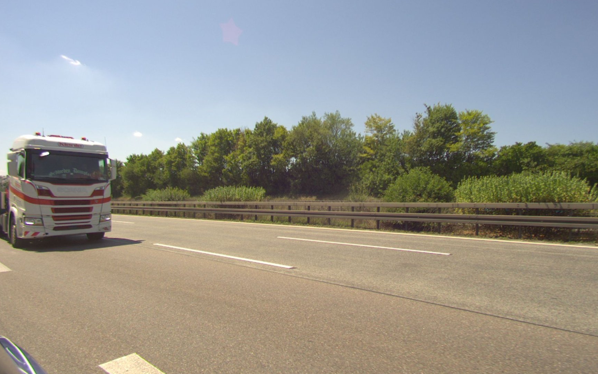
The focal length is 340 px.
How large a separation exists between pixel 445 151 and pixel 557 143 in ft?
31.1

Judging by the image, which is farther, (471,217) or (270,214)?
(270,214)

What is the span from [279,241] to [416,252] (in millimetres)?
4481

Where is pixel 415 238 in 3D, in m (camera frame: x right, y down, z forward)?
(3.94, 1.71, 11.64)

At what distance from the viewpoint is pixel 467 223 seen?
483 inches

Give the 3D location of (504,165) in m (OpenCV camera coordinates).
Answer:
(19.54, -2.01, 32.72)

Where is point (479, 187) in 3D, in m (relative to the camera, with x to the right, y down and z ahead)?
(6.94, 0.02, 13.22)

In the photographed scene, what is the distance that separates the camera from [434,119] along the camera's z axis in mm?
37359

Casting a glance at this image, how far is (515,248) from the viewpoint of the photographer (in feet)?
29.9

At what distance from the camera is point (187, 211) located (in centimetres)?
2425

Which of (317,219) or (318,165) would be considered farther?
(318,165)

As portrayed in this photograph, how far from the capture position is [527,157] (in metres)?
31.5

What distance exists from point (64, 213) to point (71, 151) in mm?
2259

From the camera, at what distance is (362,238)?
39.0 ft

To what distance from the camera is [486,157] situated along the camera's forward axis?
111 ft

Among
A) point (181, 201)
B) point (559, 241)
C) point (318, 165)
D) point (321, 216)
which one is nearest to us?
point (559, 241)

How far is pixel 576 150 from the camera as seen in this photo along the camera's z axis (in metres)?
29.1

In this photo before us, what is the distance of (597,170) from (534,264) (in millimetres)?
29206

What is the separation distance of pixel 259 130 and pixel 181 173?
24.4 m

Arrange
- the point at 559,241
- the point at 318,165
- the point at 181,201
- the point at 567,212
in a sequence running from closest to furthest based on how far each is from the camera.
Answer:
the point at 559,241
the point at 567,212
the point at 181,201
the point at 318,165

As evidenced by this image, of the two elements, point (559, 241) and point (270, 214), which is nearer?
point (559, 241)

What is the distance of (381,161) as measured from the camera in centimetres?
4263

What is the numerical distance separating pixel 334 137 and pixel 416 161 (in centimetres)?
1313
